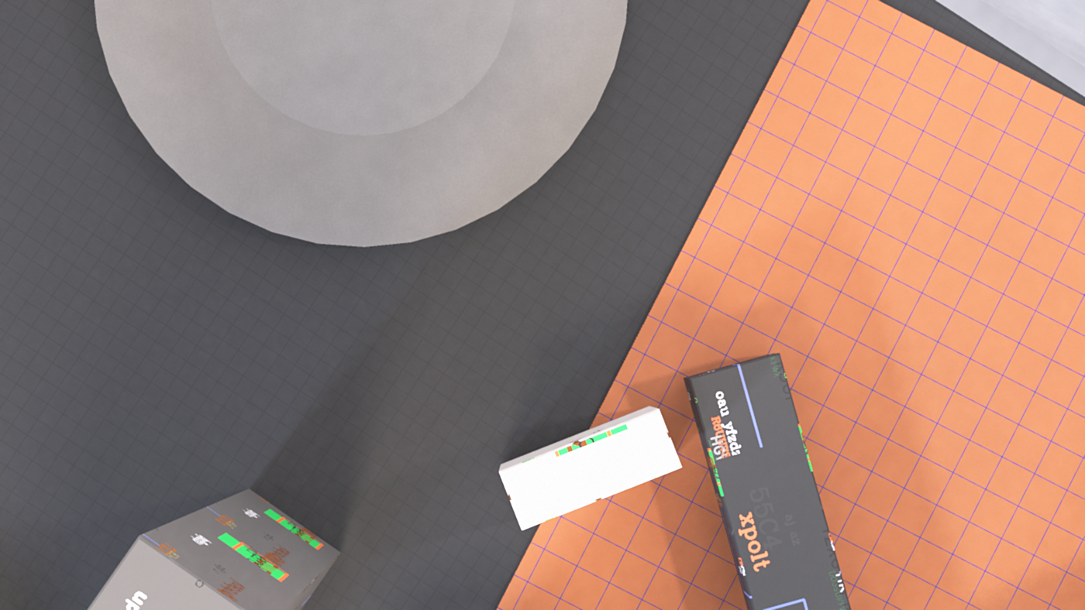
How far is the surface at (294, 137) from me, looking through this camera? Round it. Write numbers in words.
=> One hundred one centimetres.
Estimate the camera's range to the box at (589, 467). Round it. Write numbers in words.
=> Ninety-four centimetres.
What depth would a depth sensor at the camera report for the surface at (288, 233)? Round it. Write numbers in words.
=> One hundred centimetres.
